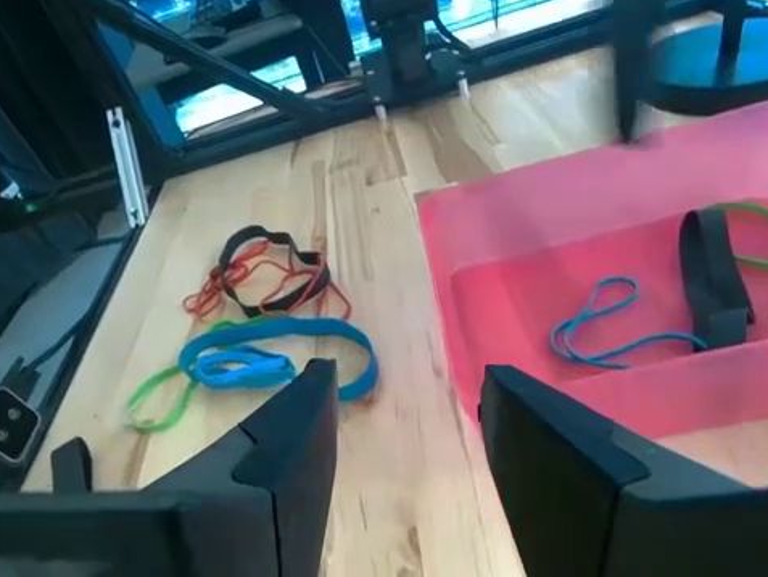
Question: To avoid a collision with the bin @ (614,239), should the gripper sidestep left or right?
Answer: Left

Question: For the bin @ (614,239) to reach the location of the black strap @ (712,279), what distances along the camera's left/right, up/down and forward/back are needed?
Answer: Right 2.0 cm / down 3.1 cm / back 7.8 cm

